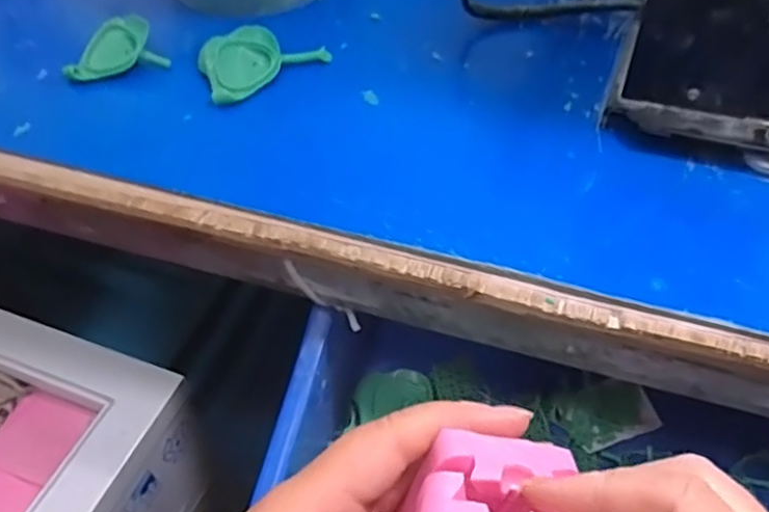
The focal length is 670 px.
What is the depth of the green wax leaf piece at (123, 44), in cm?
39.7
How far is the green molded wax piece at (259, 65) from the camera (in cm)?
38.5
